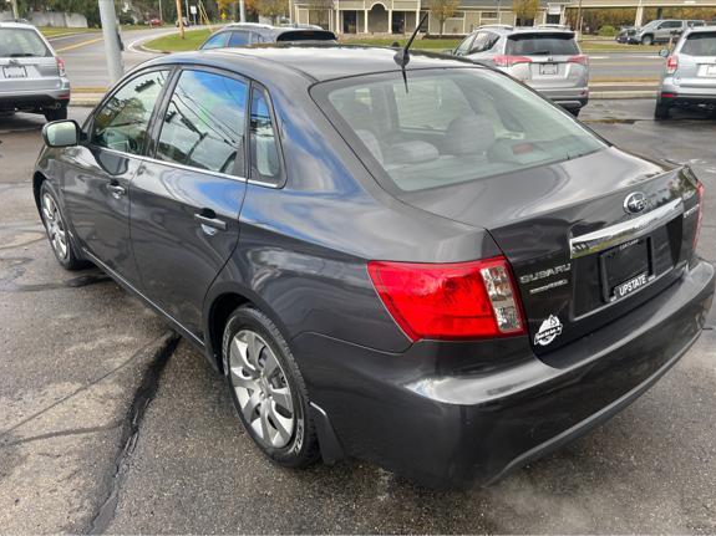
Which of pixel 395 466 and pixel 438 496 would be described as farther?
pixel 438 496

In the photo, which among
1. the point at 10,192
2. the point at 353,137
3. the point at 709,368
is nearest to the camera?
the point at 353,137

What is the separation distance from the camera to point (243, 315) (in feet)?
8.31

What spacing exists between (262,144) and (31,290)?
2.85m

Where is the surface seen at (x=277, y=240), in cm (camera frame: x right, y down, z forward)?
(-29, -10, 231)

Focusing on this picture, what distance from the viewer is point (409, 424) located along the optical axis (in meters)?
1.98

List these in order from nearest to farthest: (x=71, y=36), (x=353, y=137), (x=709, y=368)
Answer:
(x=353, y=137), (x=709, y=368), (x=71, y=36)

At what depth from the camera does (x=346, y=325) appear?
2.06 meters

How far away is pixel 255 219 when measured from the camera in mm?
2403

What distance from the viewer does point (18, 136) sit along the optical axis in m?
10.6

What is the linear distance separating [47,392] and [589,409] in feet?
8.60

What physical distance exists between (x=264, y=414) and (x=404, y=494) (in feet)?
2.14

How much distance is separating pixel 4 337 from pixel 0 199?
3.67 metres

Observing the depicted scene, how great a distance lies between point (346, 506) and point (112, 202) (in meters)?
2.08

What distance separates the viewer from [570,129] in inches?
115

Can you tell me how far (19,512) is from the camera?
8.14 feet

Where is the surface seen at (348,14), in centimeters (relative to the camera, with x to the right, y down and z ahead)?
(-88, -2265, 5726)

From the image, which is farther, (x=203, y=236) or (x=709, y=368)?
(x=709, y=368)

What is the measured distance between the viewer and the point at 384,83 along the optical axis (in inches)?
107

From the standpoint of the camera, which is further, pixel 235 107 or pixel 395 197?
pixel 235 107

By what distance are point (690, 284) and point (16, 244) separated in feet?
17.0

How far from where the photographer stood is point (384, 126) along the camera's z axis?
2520 millimetres

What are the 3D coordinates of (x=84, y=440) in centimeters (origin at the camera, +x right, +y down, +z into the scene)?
(-123, 78, 291)
